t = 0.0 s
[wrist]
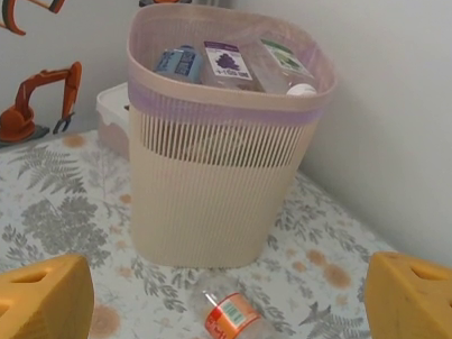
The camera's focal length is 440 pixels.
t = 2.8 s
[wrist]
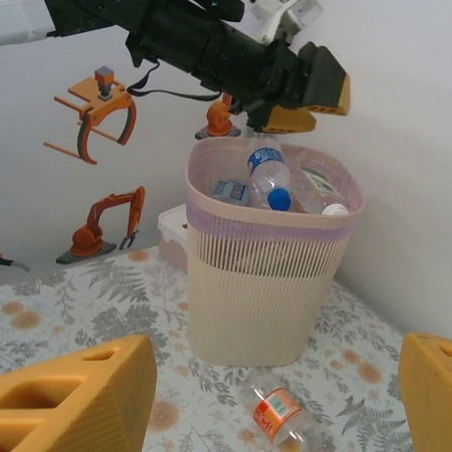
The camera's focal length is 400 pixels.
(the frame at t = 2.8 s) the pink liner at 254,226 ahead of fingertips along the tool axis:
352 millimetres.
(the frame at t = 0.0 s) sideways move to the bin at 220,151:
Left 8 millimetres.
